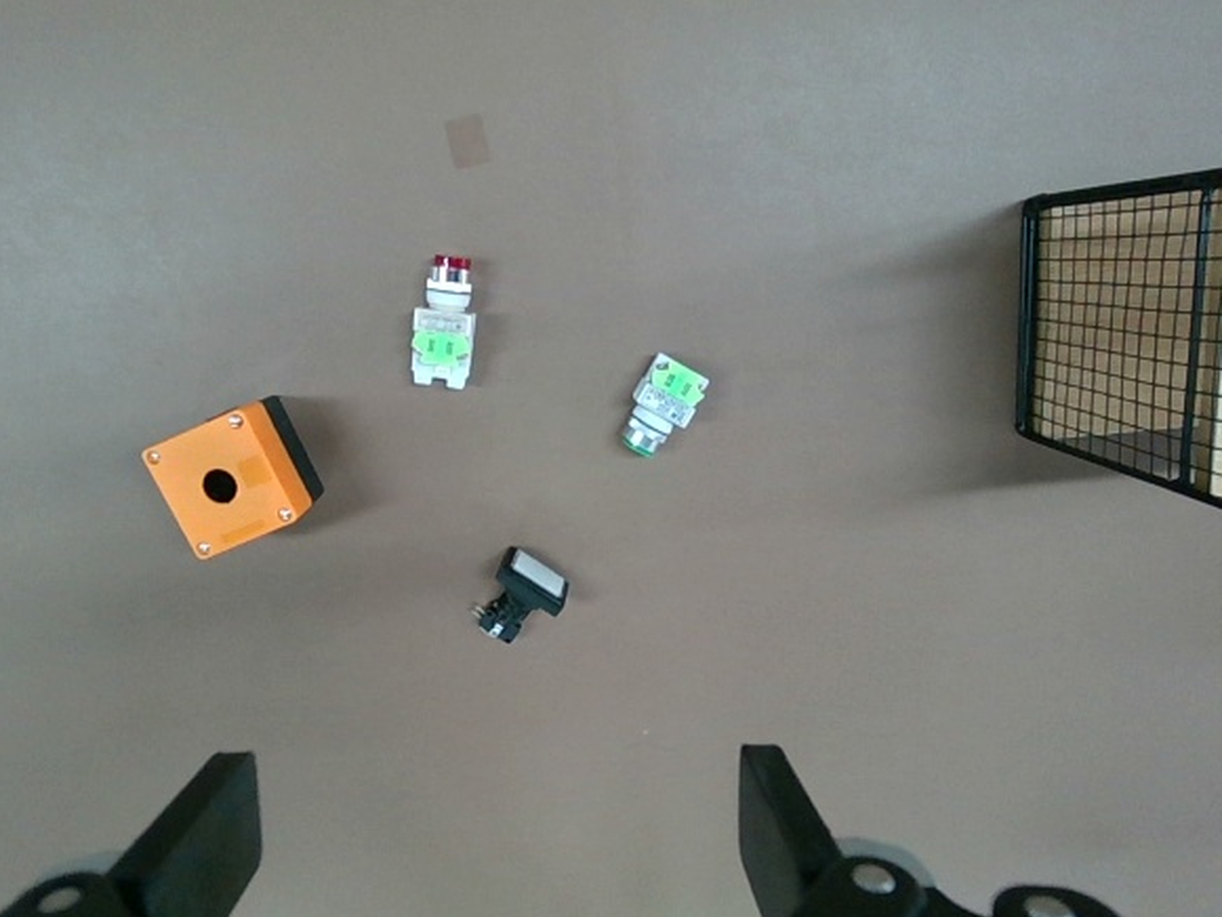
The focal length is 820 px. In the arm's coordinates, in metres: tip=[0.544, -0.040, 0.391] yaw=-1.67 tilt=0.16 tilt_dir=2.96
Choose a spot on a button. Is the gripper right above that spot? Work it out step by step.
Button: pixel (446, 322)
Spot straight below the gripper: (547, 409)
Gap right in the image ≈ -0.061 m
Gap up in the image ≈ 0.060 m
Image right, in the arm's axes = (cos(yaw), sin(yaw)) = (cos(-1.67), sin(-1.67)) = (-0.099, -0.995)
Image up, in the arm's axes = (-sin(yaw), cos(yaw)) = (0.995, -0.099)
Move = gap right * image right + gap up * image up = -0.061 * (-0.099, -0.995) + 0.060 * (0.995, -0.099) = (0.066, 0.055) m
New position = tip + move = (0.544, -0.040) + (0.066, 0.055) = (0.610, 0.015) m
Distance to move = sqrt(0.066^2 + 0.055^2) = 0.086 m
Lined up (within 0.02 m)? 0.086 >= 0.02, so no
